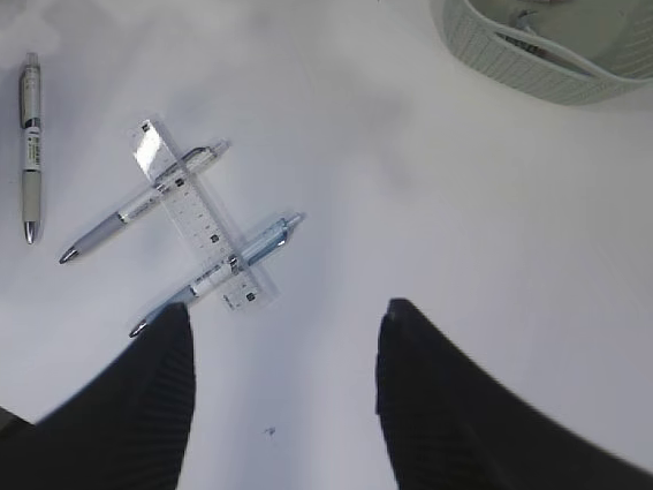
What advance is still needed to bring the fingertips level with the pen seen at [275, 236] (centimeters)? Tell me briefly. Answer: The pen seen at [275, 236]: 26.6 cm.
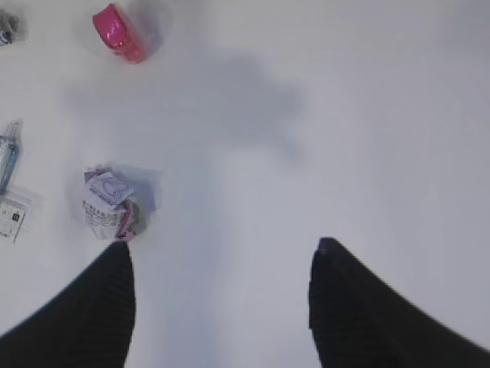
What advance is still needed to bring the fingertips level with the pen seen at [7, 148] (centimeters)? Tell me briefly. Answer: The pen: 21.2 cm.
